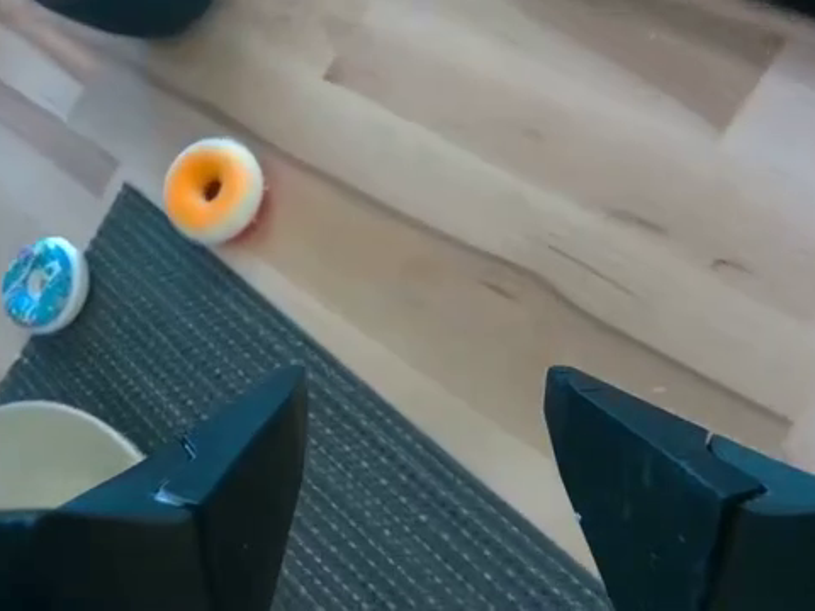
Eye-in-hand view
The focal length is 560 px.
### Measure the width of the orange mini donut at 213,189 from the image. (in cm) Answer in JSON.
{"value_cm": 4.8}

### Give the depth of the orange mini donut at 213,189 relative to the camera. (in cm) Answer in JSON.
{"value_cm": 25.5}

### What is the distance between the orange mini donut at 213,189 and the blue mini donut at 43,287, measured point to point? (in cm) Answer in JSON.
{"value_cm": 10.9}

